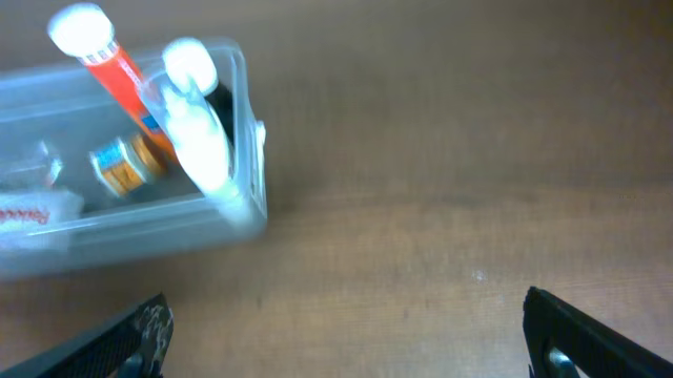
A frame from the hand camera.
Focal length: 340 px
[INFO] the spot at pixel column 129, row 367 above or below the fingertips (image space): below
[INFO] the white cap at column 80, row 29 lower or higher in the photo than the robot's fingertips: higher
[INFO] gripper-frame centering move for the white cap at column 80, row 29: left: 16.2 cm / up: 7.4 cm
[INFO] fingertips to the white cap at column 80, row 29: 24.2 cm
